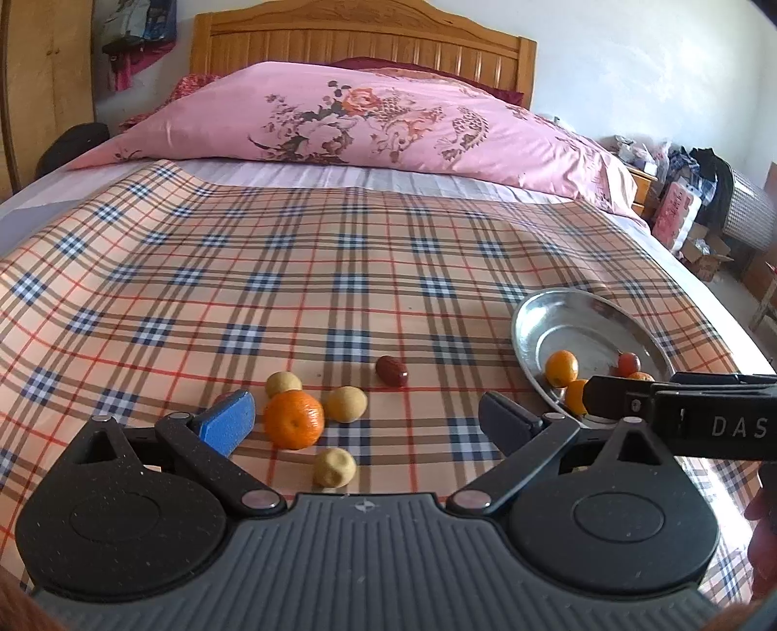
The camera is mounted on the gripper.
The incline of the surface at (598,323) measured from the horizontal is 34 degrees.
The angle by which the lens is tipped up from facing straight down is 51 degrees.
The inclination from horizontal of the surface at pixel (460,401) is 0 degrees.
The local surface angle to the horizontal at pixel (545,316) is 37 degrees.
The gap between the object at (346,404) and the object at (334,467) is 0.034 m.
